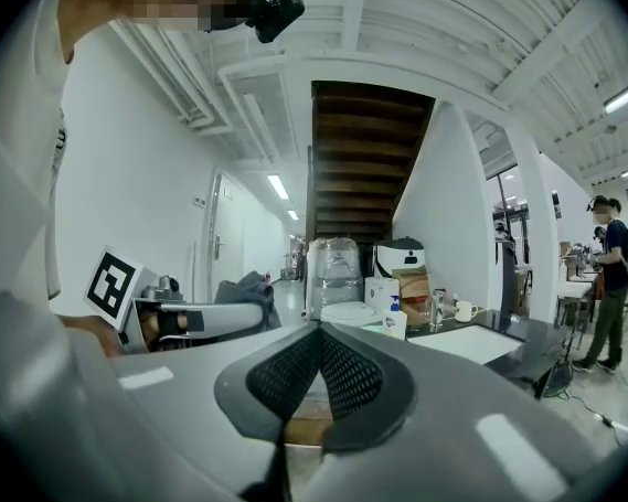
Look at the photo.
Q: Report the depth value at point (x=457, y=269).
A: 1.189 metres
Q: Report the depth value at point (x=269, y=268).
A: 4.248 metres
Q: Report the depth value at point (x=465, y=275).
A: 1.095 metres
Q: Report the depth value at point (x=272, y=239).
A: 4.353 metres
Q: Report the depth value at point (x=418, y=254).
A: 1.563 metres
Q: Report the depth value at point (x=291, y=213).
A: 4.053 metres
